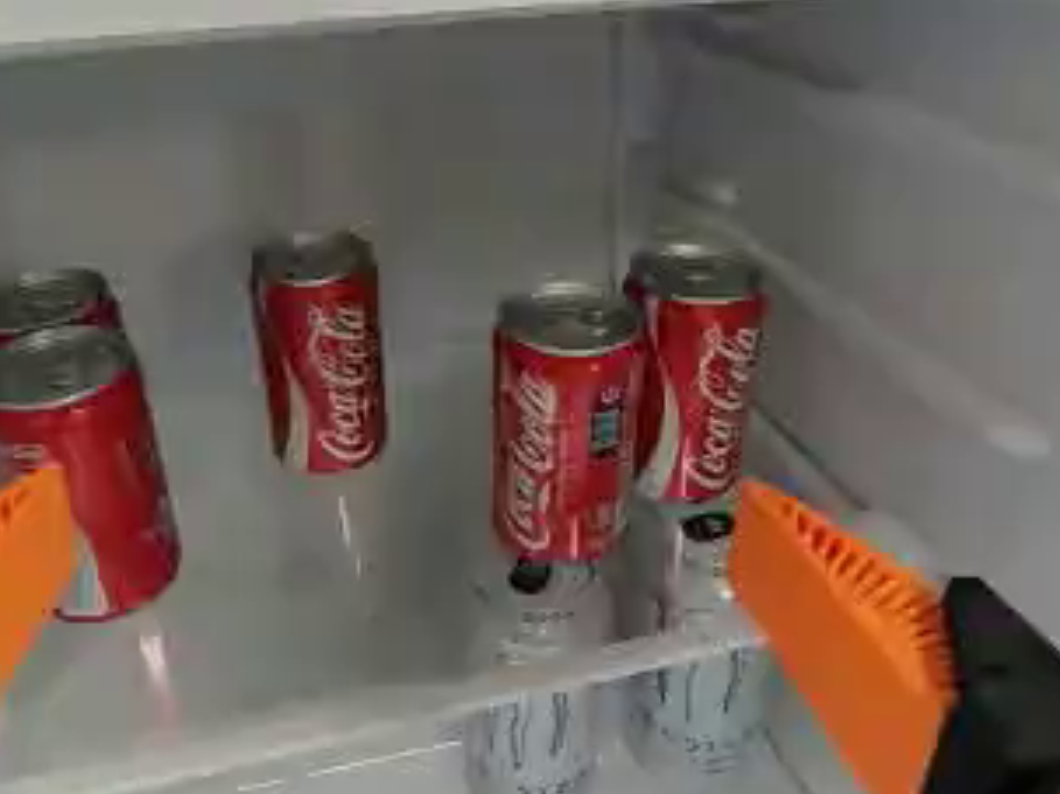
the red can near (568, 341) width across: 50 millimeters.
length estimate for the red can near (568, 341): 109 millimeters.
